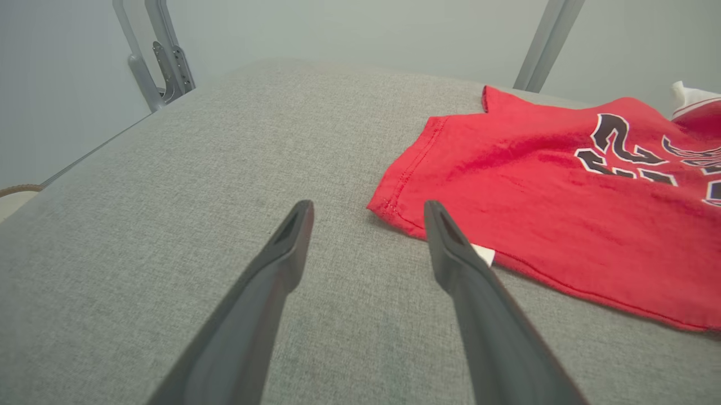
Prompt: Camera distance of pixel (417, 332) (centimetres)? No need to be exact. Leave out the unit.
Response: 15

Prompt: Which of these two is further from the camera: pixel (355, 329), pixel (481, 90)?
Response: pixel (481, 90)

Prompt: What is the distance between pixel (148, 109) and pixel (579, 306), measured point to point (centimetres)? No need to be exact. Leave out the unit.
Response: 102

